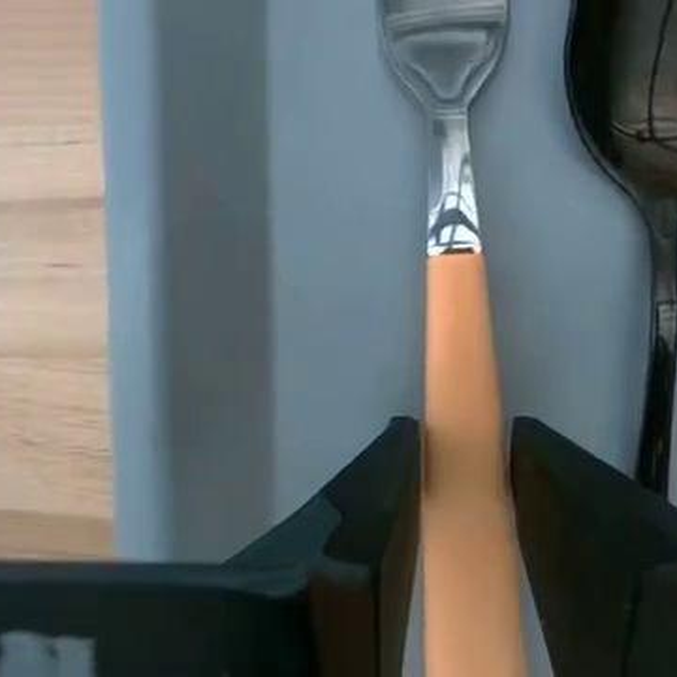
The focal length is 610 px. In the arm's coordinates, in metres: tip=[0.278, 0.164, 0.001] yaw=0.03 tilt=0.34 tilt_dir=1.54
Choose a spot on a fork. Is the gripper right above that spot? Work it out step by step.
Fork: at (454, 339)
Where the gripper would land: (460, 451)
Offset right in the picture: about 0.000 m
Offset up in the picture: about 0.020 m
Picture right, in the arm's axes = (cos(yaw), sin(yaw)) = (cos(0.03), sin(0.03)) = (1.000, 0.030)
Picture up, in the arm's axes = (-sin(yaw), cos(yaw)) = (-0.030, 1.000)
Move = offset right * picture right + offset up * picture up = 0.000 * (1.000, 0.030) + 0.020 * (-0.030, 1.000) = (-0.001, 0.020) m
Goal = tip + move = (0.278, 0.164) + (-0.001, 0.020) = (0.277, 0.184) m
Length of the move = sqrt((-0.001)^2 + 0.020^2) = 0.02002 m
Lined up (within 0.02 m)? 0.02002 >= 0.02, so no
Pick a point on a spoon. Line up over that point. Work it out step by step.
Spoon: at (672, 207)
Where the gripper would land: (460, 451)
Offset right in the picture: about 0.038 m
Offset up in the picture: about 0.044 m
Picture right, in the arm's axes = (cos(yaw), sin(yaw)) = (cos(0.03), sin(0.03)) = (1.000, 0.030)
Picture up, in the arm's axes = (-sin(yaw), cos(yaw)) = (-0.030, 1.000)
Move = offset right * picture right + offset up * picture up = 0.038 * (1.000, 0.030) + 0.044 * (-0.030, 1.000) = (0.037, 0.045) m
Goal = tip + move = (0.278, 0.164) + (0.037, 0.045) = (0.315, 0.209) m
Length of the move = sqrt(0.037^2 + 0.045^2) = 0.058 m
Lined up to begin with (within 0.02 m)? 0.058 >= 0.02, so no
